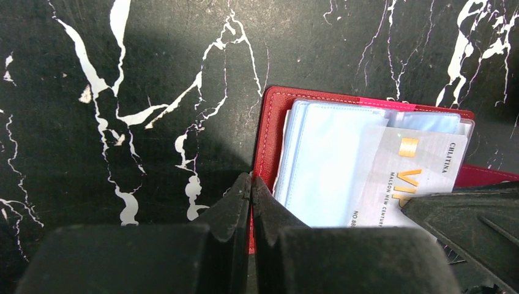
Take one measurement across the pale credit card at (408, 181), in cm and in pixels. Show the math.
True span: about 4.7 cm
Edges: (365, 167), (443, 192)
Span in the image = sqrt((443 - 365)^2 + (192 - 167)^2) = 82 px
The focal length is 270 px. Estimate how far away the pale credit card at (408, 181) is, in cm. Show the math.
Depth = focal length * true span / span in the image = 270 * 4.7 / 82 = 15.5 cm
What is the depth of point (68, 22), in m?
0.102
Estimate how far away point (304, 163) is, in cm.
15.1
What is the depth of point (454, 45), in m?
0.163
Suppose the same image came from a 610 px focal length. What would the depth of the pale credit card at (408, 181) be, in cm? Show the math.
Depth = focal length * true span / span in the image = 610 * 4.7 / 82 = 35.0 cm
